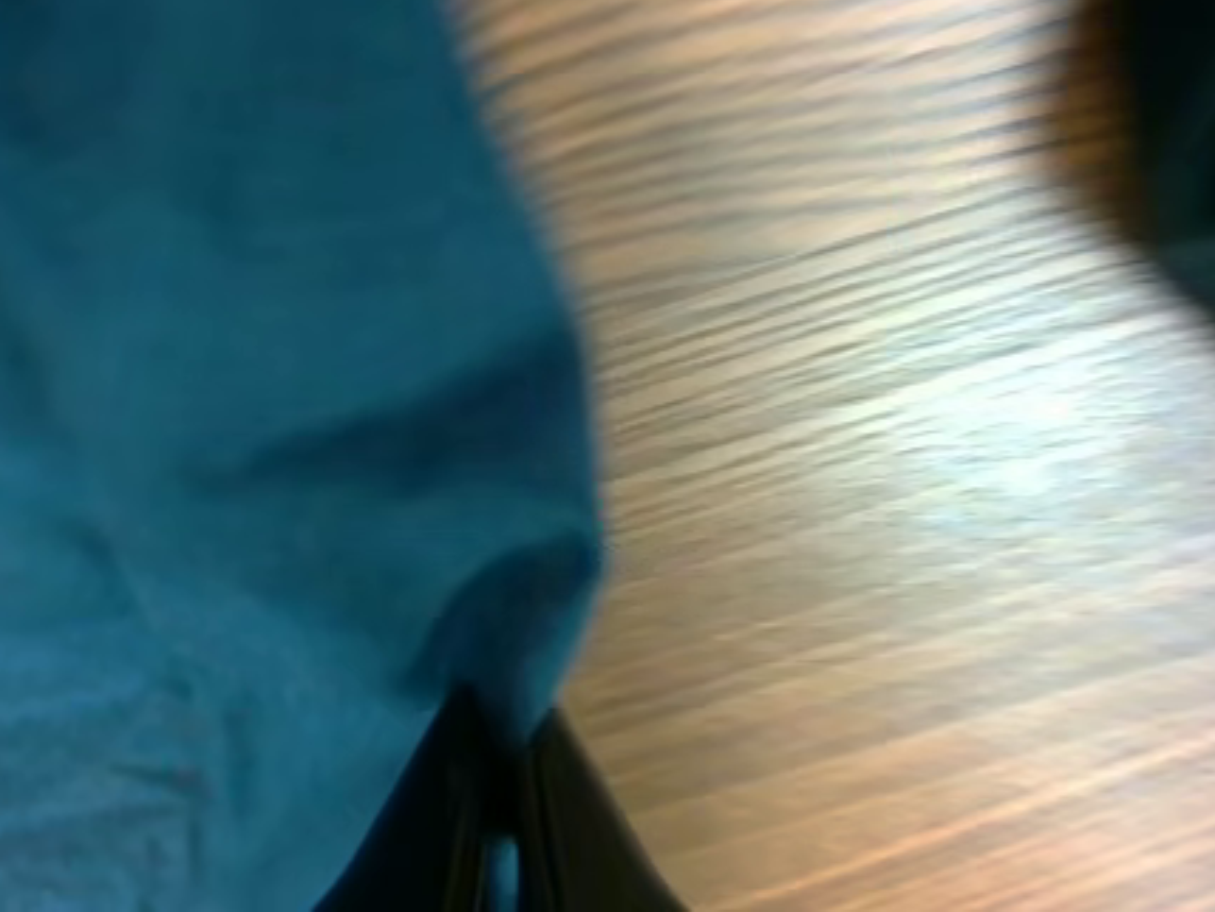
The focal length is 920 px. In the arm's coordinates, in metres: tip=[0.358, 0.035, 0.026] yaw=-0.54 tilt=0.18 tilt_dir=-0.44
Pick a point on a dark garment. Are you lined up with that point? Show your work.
Dark garment: pixel (106, 477)
Spot straight below the gripper: (467, 540)
Error right in the image: about -0.046 m
Error up in the image: about 0.013 m
Image right, in the arm's axes = (cos(yaw), sin(yaw)) = (cos(-0.54), sin(-0.54)) = (0.858, -0.514)
Image up, in the arm's axes = (-sin(yaw), cos(yaw)) = (0.514, 0.858)
Move = error right * image right + error up * image up = -0.046 * (0.858, -0.514) + 0.013 * (0.514, 0.858) = (-0.033, 0.035) m
Goal = tip + move = (0.358, 0.035) + (-0.033, 0.035) = (0.325, 0.070) m
Length of the move = sqrt((-0.033)^2 + 0.035^2) = 0.048 m
Lined up (within 0.02 m)? 0.048 >= 0.02, so no
